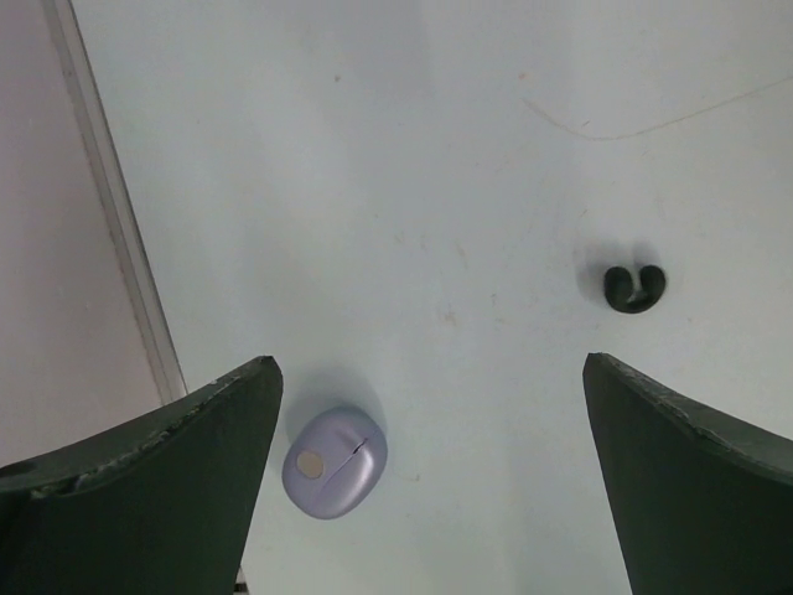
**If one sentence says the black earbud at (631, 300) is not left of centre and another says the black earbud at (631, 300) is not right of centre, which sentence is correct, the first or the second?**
The first.

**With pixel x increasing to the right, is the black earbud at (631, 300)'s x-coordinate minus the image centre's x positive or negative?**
Positive.

